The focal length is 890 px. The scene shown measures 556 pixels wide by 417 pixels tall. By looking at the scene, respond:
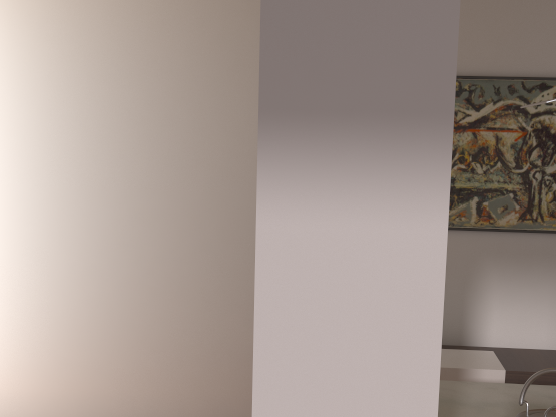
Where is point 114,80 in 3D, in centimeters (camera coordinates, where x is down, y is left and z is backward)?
(-69, 88, -486)

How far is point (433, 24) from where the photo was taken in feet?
5.97

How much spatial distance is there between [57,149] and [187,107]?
2.50 ft

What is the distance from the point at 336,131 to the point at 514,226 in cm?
309

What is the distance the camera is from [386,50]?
1.83m

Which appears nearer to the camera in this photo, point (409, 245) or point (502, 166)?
point (409, 245)

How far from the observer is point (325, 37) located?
1.84 meters

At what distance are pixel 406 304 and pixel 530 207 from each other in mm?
3031

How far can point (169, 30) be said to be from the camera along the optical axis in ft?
15.8

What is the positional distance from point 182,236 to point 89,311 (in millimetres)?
690

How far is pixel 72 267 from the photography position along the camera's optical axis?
4.96 m

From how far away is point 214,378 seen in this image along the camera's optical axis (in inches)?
194

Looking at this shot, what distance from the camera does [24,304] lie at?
5004mm

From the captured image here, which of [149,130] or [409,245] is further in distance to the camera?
[149,130]

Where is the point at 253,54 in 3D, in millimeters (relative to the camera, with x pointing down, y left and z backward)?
(-811, 127, -4785)

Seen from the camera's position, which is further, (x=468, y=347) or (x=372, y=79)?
(x=468, y=347)

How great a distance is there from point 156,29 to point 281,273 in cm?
320

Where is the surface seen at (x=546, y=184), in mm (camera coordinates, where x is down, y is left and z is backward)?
(-121, -1407, -4683)

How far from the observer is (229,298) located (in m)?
4.89

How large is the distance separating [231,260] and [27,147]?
129cm

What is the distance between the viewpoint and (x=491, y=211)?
4719 millimetres
